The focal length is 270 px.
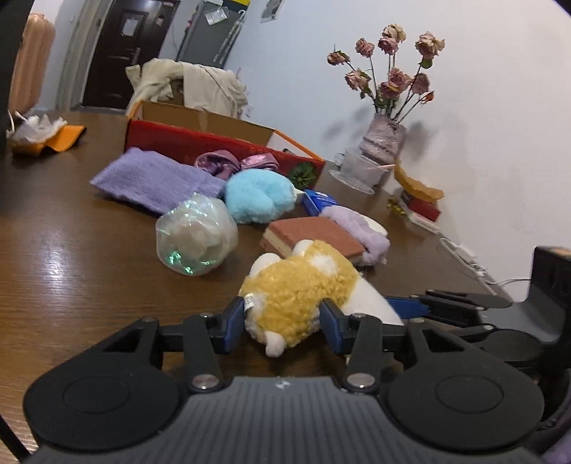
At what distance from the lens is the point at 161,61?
89.8cm

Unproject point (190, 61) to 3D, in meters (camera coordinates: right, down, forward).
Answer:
(-1.064, -1.984, 2.368)

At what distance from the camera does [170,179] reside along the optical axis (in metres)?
0.26

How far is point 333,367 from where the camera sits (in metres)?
0.18

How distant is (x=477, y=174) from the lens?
62.6 centimetres

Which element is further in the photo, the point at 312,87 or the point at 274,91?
the point at 274,91

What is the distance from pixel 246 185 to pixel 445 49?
952 mm

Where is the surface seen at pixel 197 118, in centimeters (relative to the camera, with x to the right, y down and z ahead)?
(-18.6, -25.6, 50.8)

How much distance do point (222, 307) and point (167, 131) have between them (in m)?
0.24

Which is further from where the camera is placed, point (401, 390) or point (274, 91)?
point (274, 91)

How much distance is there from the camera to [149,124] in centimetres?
28.7

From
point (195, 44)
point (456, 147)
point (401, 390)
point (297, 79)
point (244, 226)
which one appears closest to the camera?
point (401, 390)

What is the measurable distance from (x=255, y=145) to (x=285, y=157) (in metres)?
0.06

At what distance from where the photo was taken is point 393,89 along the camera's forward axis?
663 millimetres

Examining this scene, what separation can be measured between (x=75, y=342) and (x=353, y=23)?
1560 mm

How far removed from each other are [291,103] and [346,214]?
1.36 meters

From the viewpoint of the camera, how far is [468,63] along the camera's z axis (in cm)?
58.9

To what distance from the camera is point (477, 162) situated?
622 mm

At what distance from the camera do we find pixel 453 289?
1.304ft

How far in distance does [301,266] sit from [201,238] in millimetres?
75

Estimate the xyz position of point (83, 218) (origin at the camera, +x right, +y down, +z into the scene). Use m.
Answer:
(-0.190, -0.018, 0.199)

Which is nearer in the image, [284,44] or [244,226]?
[244,226]

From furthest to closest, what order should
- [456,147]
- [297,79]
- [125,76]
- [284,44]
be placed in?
[125,76], [284,44], [297,79], [456,147]
